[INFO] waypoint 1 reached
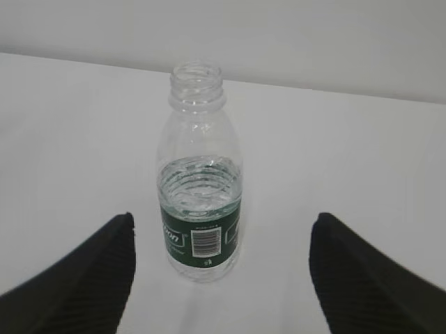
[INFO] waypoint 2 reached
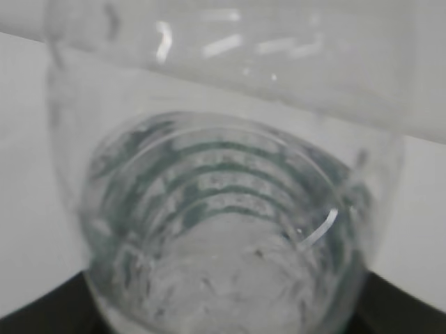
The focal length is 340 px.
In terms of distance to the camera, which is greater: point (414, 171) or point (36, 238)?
Point (414, 171)
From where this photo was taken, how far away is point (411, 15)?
About 13.6 inches
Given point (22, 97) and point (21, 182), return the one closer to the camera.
Point (21, 182)
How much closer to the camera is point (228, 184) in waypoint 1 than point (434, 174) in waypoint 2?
4.4 inches
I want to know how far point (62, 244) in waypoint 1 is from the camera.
About 12.2 inches
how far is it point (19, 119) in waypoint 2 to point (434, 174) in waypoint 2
About 17.2 inches
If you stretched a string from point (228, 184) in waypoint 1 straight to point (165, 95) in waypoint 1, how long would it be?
About 13.1 inches
